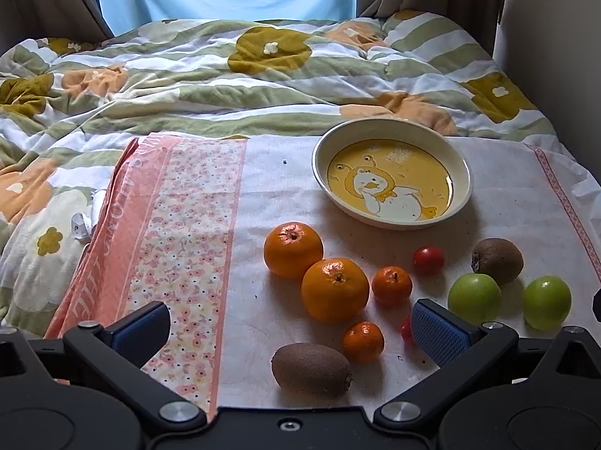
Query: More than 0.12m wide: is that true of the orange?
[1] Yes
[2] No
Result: [2]
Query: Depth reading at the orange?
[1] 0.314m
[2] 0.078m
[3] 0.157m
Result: [1]
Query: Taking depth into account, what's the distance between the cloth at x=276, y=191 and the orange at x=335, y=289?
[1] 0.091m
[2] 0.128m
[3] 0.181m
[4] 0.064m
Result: [3]
